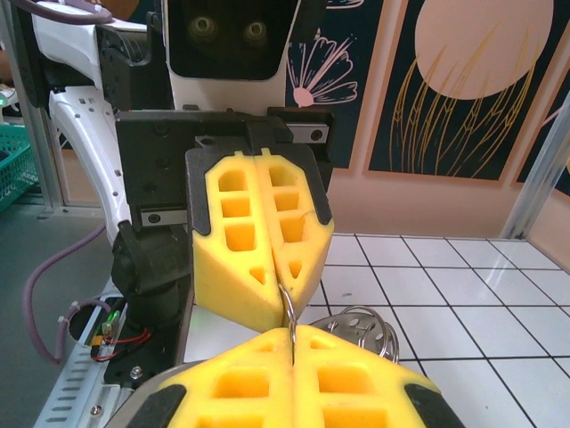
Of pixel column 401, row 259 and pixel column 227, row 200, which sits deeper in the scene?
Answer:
Pixel column 401, row 259.
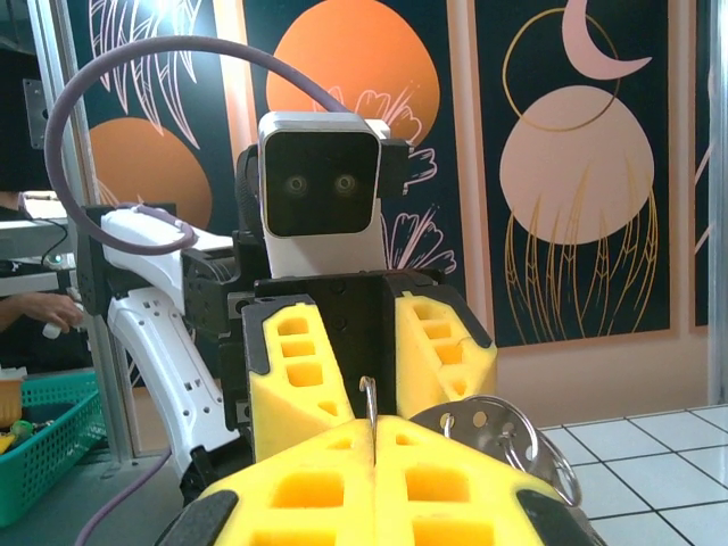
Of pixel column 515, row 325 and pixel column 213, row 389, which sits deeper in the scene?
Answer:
Pixel column 515, row 325.
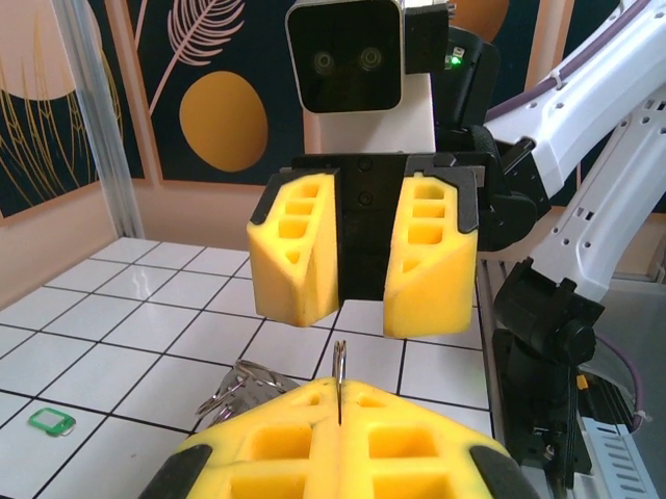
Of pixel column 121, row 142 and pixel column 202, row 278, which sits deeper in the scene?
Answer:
Pixel column 121, row 142.
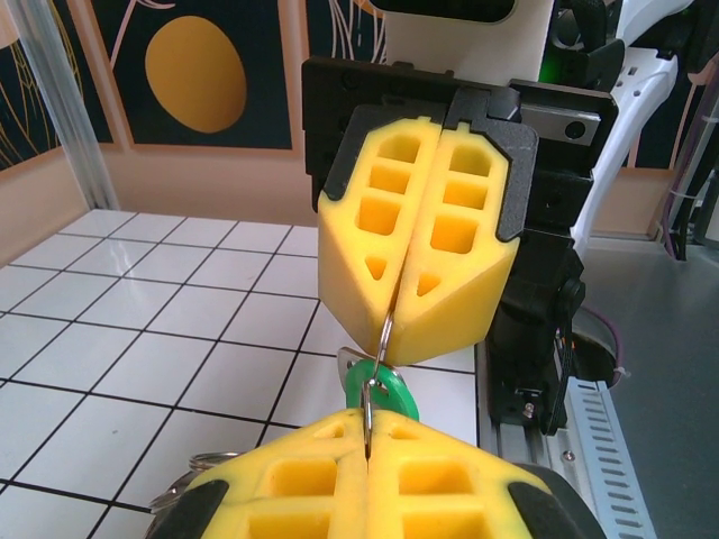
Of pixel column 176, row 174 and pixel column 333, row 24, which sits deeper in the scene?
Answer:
Pixel column 176, row 174.
